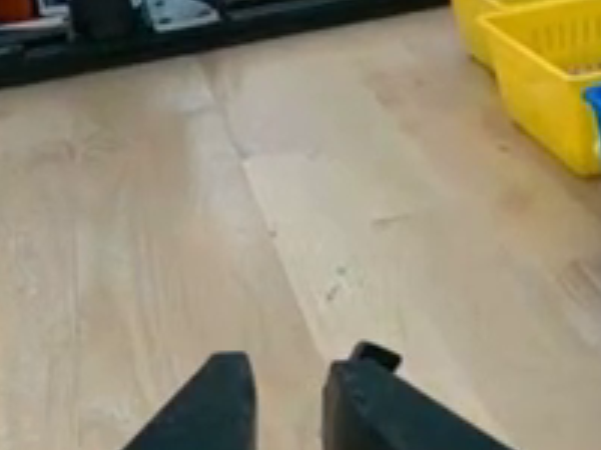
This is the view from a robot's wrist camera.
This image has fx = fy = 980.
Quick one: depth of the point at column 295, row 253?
The camera sees the point at column 295, row 253 at a depth of 45.5 cm.
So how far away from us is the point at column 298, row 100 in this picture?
Relative to the camera, the point at column 298, row 100 sits at a depth of 62.2 cm.
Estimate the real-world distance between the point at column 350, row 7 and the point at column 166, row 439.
The direct distance between the point at column 350, row 7 and the point at column 166, row 439 works out to 69.8 cm.
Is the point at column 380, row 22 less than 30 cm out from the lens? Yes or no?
no
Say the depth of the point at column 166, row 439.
The camera sees the point at column 166, row 439 at a depth of 8.0 cm.
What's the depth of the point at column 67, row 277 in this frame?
The depth of the point at column 67, row 277 is 45.6 cm.
